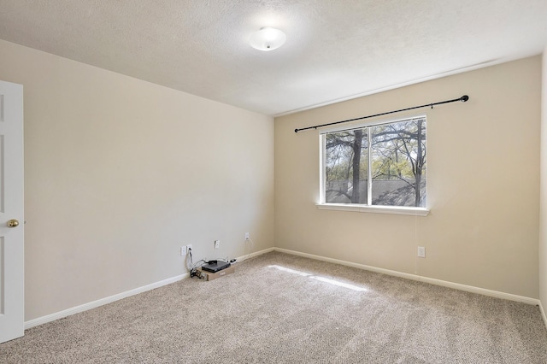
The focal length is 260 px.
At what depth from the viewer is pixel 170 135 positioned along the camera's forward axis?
3.19m

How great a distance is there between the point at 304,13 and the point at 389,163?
2.29 meters

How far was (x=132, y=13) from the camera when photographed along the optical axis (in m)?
1.80

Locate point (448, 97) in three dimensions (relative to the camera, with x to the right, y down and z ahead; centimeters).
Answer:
(193, -93, 292)

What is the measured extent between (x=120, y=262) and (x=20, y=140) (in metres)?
1.41

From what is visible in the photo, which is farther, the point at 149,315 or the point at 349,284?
the point at 349,284

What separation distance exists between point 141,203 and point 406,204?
10.3 feet

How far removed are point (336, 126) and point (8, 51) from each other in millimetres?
3536

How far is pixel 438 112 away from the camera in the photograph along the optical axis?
2.99 meters

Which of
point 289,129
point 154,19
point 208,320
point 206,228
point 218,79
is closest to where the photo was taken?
point 154,19

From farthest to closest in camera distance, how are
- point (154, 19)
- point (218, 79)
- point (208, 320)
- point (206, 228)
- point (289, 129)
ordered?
1. point (289, 129)
2. point (206, 228)
3. point (218, 79)
4. point (208, 320)
5. point (154, 19)

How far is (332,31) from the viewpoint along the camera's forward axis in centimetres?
202

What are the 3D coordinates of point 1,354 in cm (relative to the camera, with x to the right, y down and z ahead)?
(-188, 119, 183)

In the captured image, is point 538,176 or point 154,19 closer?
point 154,19

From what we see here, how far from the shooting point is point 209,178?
364 cm

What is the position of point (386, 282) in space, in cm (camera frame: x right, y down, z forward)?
(133, 118, 310)

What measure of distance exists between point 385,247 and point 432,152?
129cm

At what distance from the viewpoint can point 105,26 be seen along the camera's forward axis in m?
1.94

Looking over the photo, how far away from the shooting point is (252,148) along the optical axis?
4.26 metres

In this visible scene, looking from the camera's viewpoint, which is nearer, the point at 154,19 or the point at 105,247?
the point at 154,19

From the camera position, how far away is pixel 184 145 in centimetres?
334

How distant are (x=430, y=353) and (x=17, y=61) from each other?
3878mm

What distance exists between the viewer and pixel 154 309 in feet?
8.16
